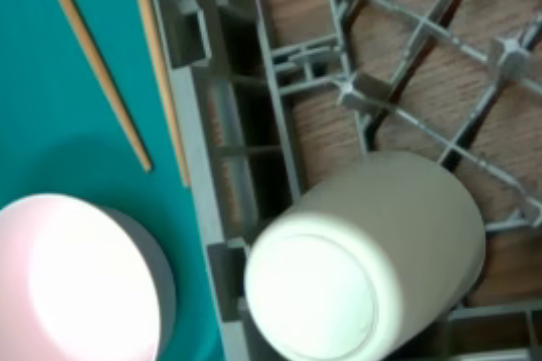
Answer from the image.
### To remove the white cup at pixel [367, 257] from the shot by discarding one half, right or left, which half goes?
right

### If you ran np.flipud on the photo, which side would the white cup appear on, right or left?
right

